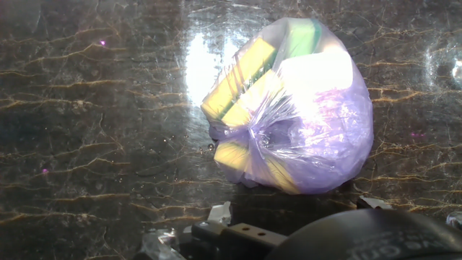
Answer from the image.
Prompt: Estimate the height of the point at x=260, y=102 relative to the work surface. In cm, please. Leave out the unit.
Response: 10.9

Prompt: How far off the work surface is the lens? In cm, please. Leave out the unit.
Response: 42.4

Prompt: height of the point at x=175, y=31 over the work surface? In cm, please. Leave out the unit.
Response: 0.0

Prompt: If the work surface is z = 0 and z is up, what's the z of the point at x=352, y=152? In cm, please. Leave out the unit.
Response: 11.6

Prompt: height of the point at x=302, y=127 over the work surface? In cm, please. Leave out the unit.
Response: 12.0

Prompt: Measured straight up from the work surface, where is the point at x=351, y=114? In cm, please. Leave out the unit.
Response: 12.0

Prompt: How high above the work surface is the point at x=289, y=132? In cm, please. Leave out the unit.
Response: 11.5

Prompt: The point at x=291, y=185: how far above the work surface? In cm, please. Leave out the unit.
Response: 10.2

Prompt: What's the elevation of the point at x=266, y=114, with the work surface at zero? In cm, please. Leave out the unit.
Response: 11.6

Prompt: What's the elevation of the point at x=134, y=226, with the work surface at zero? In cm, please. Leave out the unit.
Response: 0.0

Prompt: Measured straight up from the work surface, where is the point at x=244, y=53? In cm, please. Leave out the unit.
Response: 7.0

